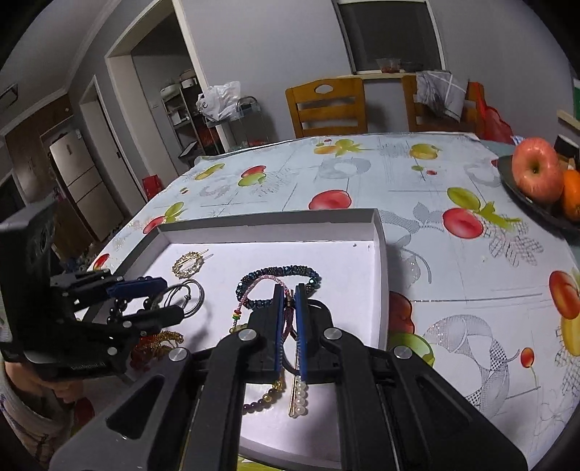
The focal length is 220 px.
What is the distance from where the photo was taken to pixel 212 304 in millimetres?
195

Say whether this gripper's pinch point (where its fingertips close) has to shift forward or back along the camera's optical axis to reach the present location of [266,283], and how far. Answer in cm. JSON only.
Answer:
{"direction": "forward", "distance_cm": 6.9}

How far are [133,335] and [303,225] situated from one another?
6.93 inches

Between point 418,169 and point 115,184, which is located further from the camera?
point 115,184

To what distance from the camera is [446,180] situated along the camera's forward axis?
0.829 feet

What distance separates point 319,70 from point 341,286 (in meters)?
1.215

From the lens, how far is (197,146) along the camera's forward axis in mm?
2299

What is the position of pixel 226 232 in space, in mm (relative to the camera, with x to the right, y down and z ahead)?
(-70, -7, 250)

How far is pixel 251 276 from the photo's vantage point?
0.204 meters

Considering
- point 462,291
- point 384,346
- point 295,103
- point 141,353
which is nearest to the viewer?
point 384,346

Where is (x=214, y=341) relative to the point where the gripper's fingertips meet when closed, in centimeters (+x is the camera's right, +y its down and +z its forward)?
(-6.1, 4.8, 3.2)

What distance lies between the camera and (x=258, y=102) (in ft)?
3.857

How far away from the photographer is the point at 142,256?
0.263 metres

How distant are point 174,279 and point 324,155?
0.345m

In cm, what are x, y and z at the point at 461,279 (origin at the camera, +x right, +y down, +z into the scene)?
(14.6, 3.5, 14.3)

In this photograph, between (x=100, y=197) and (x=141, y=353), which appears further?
(x=100, y=197)

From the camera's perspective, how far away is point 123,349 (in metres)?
0.102

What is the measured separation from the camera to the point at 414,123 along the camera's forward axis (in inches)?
32.48

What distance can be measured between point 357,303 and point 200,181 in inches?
18.12

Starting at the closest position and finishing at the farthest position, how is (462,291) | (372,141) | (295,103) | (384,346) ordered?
1. (384,346)
2. (462,291)
3. (372,141)
4. (295,103)

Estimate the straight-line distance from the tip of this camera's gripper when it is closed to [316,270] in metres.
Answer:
0.070

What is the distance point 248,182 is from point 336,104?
897mm

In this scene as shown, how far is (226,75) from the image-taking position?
3.583 feet

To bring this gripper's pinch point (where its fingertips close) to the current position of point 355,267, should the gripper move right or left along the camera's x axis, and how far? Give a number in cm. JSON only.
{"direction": "right", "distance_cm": 5.7}

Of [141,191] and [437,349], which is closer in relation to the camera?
[437,349]

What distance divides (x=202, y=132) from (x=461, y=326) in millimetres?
2680

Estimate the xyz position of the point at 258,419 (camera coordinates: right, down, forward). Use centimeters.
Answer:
(-1.9, 11.6, 10.6)
